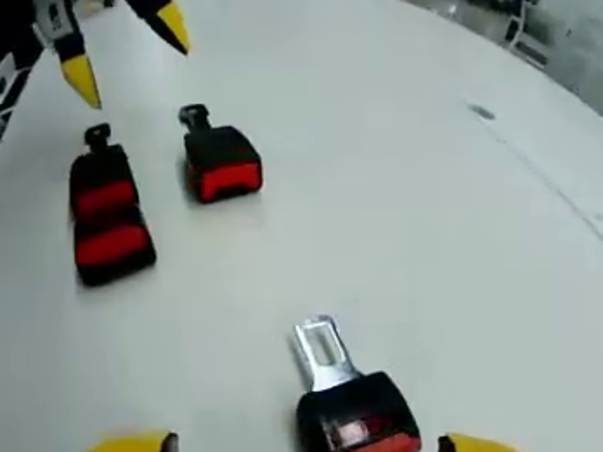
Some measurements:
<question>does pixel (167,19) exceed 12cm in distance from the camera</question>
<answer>Yes</answer>
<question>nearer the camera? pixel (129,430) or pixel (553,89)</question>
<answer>Pixel (129,430), it seems.</answer>
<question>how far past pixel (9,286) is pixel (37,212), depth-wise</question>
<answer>Close to 5.0cm.</answer>
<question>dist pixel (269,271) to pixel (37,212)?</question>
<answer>I get 20.1cm.</answer>
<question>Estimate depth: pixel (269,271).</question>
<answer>It's 23.0cm away.</answer>
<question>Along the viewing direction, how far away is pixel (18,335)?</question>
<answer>About 17.2cm.</answer>
